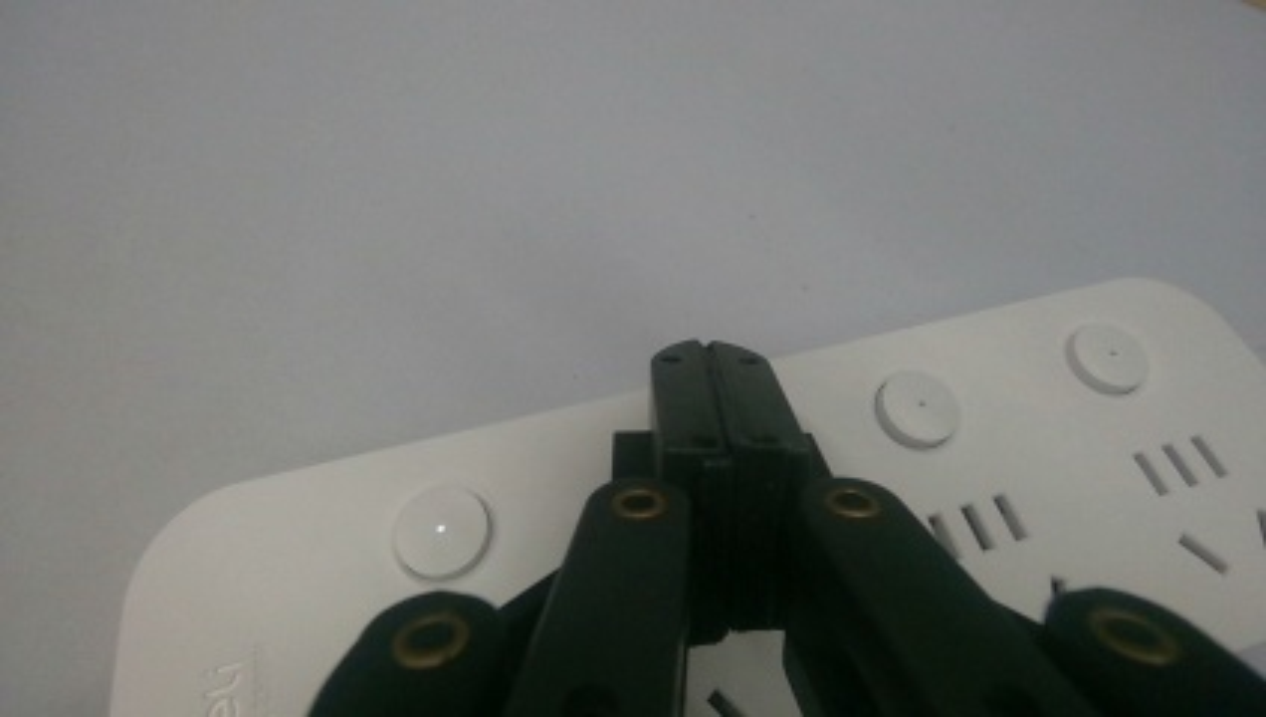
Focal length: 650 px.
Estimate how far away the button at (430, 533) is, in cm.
9.8
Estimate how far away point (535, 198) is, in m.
0.177
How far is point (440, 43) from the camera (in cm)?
20.8
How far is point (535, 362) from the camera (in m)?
0.152
